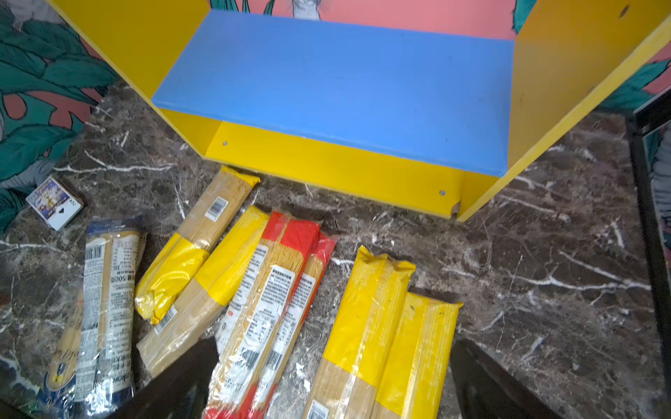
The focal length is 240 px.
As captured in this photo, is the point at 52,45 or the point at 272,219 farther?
the point at 52,45

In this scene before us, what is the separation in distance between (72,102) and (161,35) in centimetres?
44.0

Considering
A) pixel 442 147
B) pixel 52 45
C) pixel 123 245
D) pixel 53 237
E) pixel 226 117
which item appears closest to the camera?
pixel 442 147

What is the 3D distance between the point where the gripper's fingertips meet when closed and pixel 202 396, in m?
0.050

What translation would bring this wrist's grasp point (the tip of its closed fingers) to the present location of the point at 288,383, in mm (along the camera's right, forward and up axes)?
(-63, 238, -173)

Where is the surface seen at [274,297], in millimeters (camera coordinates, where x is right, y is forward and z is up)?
(-78, 320, -104)

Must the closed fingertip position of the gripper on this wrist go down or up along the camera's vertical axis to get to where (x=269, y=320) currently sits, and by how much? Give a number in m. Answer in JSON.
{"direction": "down", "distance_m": 0.079}

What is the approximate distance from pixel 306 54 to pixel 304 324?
382 mm

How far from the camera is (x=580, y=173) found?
1.315ft

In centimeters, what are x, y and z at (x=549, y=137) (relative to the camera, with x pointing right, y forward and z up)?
(19.2, 20.7, 6.4)

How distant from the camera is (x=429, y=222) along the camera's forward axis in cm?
39.6

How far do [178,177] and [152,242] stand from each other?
0.126 metres

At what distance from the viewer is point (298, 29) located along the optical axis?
0.377 m

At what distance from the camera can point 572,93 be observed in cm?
18.4

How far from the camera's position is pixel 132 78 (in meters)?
0.320

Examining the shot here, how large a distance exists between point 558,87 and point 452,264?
0.790ft

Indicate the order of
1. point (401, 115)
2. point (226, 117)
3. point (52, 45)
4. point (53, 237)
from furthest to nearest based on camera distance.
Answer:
point (52, 45)
point (53, 237)
point (226, 117)
point (401, 115)

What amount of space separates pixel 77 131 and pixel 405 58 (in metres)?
0.785

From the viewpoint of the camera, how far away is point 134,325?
0.382 meters

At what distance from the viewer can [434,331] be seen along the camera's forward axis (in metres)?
0.313

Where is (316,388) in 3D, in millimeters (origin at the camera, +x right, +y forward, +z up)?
(-21, 312, -214)

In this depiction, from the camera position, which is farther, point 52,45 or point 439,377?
point 52,45

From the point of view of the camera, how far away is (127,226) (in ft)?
1.277

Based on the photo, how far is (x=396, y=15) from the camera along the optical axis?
1.429 ft

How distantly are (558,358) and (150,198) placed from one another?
71.2cm

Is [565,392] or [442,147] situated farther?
[565,392]

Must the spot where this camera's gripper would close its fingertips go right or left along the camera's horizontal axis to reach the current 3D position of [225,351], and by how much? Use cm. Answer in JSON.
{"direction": "left", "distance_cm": 13.8}
